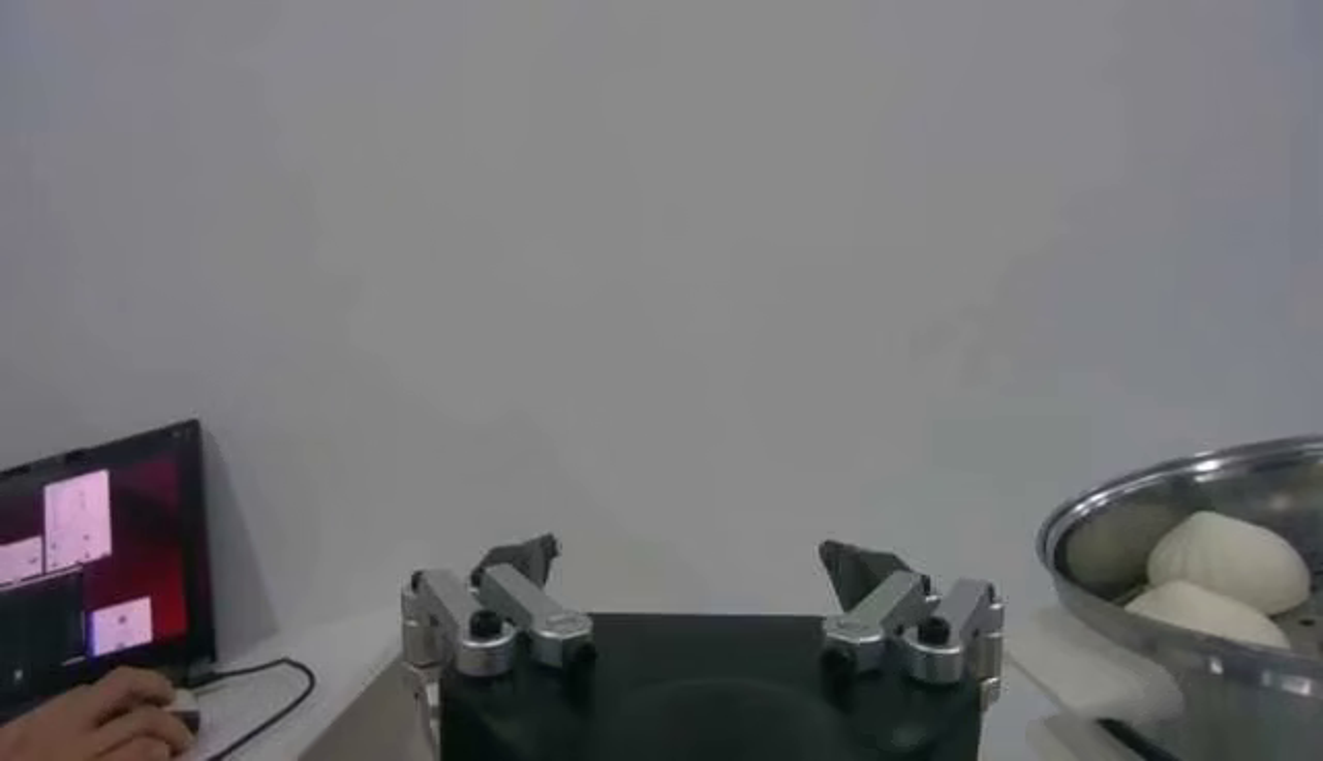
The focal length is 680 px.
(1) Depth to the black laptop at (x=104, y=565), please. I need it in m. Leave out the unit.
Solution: 0.698
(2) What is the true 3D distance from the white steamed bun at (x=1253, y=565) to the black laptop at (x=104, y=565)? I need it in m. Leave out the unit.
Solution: 0.981
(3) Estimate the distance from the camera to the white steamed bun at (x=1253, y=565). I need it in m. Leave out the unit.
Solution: 0.399
